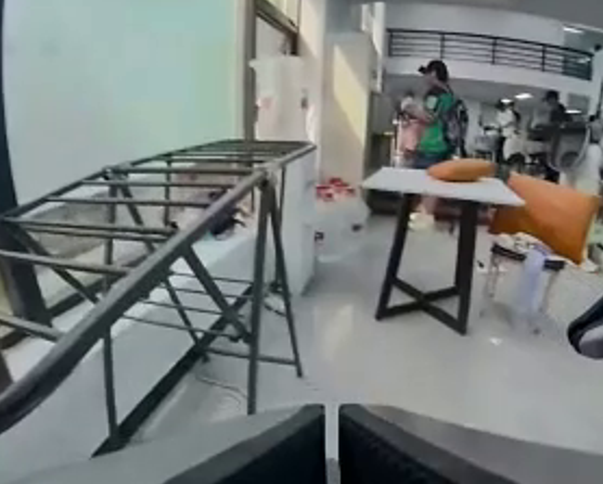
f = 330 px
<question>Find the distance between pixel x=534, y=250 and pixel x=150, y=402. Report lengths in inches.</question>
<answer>72.3 inches.</answer>
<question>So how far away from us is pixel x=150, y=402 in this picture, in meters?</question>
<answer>1.086 meters.</answer>
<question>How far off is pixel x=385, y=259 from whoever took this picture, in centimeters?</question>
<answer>242.3 centimeters.</answer>
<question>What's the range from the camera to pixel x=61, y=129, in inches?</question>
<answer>40.2 inches.</answer>
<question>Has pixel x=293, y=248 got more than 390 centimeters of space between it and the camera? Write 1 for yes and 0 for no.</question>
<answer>0</answer>
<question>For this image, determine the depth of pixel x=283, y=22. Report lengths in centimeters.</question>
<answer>247.3 centimeters.</answer>
